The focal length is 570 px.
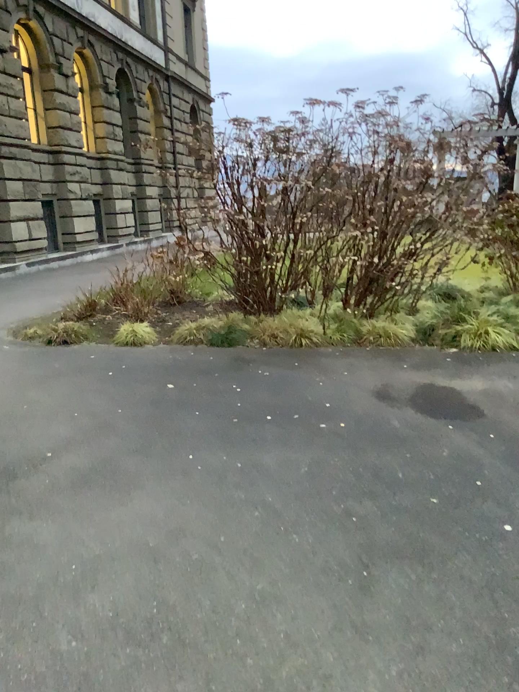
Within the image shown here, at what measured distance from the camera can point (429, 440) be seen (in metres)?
3.80

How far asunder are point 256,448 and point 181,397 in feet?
3.79

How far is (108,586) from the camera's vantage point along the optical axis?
7.81ft

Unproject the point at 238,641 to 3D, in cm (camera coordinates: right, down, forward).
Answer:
(-7, 110, 208)

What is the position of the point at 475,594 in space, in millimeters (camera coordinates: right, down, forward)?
(883, 1041, 2326)

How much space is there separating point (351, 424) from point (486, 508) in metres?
1.24

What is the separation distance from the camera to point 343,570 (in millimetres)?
2477

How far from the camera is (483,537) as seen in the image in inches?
107

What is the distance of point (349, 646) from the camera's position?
206 centimetres

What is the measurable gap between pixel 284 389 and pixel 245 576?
247cm

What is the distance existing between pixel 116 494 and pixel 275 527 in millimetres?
922

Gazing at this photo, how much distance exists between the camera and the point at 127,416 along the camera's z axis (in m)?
4.25

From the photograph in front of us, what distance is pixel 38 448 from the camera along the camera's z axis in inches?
147

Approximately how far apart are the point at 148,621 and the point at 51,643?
1.15 feet

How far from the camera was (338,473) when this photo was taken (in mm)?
3359

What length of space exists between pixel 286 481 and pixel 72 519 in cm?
116

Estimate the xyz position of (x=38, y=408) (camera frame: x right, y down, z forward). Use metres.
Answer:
(-1.71, 0.54, 4.43)

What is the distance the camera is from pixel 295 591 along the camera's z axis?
2340mm
